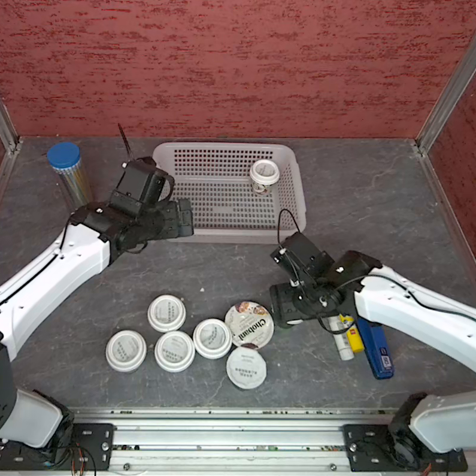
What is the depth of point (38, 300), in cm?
47.7
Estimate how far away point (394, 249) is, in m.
1.02
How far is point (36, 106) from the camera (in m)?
1.19
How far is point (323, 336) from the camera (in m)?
0.88
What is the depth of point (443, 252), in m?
1.01
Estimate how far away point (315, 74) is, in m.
1.10
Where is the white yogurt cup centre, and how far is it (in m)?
(213, 337), 0.820 m
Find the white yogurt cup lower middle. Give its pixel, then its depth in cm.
(174, 351), 80.0 cm
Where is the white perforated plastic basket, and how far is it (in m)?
(216, 178), 1.130 m
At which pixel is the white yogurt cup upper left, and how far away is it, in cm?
(165, 313), 84.6 cm
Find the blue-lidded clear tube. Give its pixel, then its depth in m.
(65, 157), 0.911 m
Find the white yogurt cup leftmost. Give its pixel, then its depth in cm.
(126, 351), 80.1 cm
